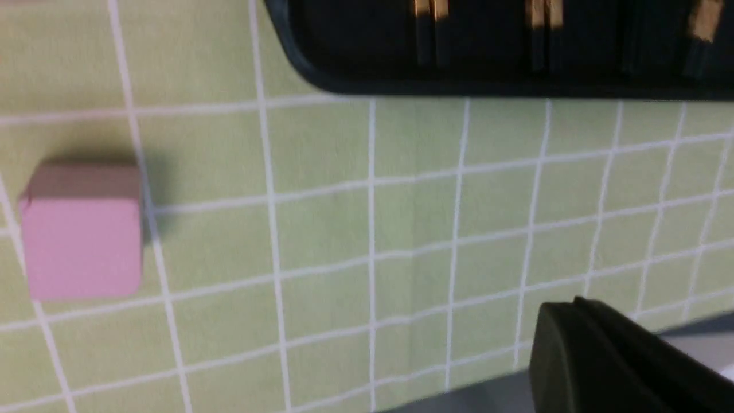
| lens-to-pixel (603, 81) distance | 0.264 m |
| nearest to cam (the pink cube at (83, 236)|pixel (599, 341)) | Pixel (599, 341) |
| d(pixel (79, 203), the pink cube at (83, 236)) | 0.012 m |
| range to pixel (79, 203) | 0.179 m |
